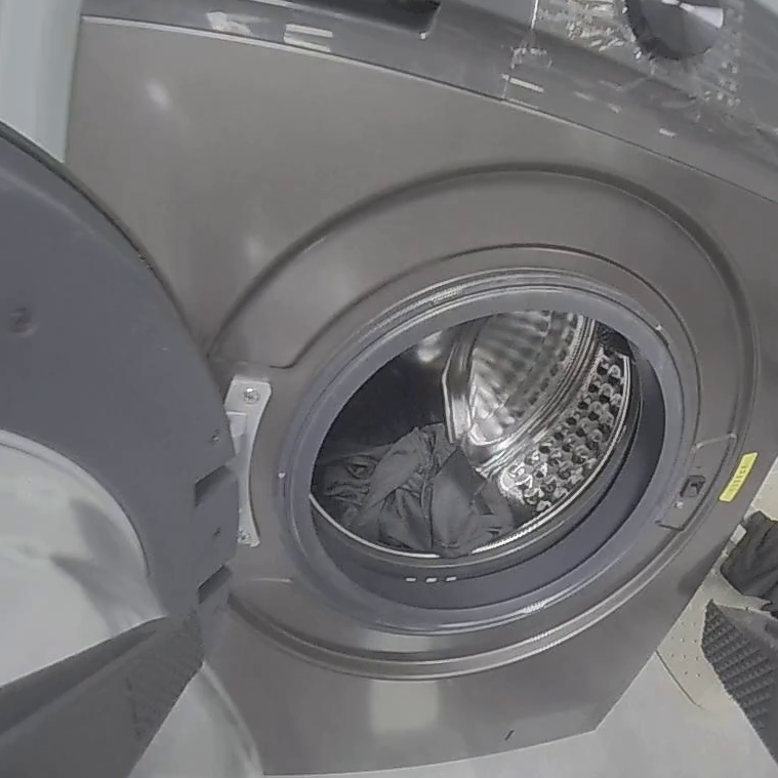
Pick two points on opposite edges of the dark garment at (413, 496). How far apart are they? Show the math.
Physical size ≈ 12.0 cm
Opposite edges: (398, 439), (428, 552)
Size in the image = √((428 − 398)² + (552 − 439)²) = 117 px
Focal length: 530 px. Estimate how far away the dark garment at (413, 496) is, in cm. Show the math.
Depth = focal length × physical size ÷ size in the image = 530 × 12.0 ÷ 117 = 54.4 cm
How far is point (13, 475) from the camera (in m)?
0.14
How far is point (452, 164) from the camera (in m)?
0.27
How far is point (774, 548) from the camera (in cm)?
61.0
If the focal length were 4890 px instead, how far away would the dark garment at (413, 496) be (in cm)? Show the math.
Depth = focal length × physical size ÷ size in the image = 4890 × 12.0 ÷ 117 = 501.5 cm
